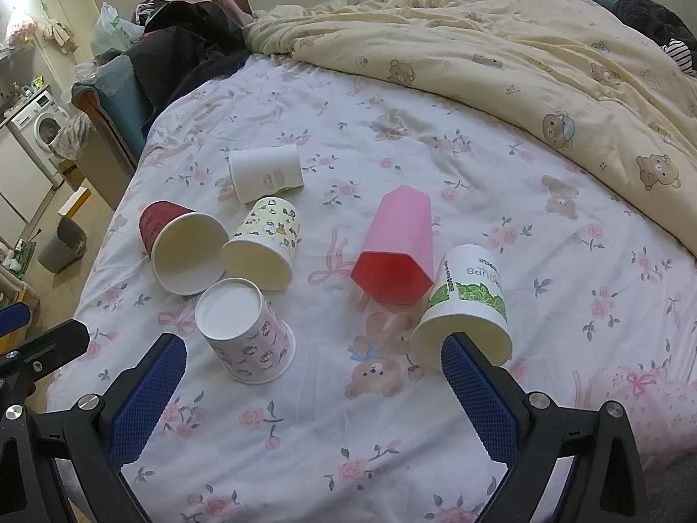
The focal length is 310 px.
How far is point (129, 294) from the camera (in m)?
0.327
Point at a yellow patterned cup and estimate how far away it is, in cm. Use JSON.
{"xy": [259, 254], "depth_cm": 26.8}
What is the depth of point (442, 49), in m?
0.423
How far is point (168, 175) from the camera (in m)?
0.472
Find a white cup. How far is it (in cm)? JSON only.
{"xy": [254, 343], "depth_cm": 21.1}
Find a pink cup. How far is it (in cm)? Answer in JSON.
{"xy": [394, 263], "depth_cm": 22.9}
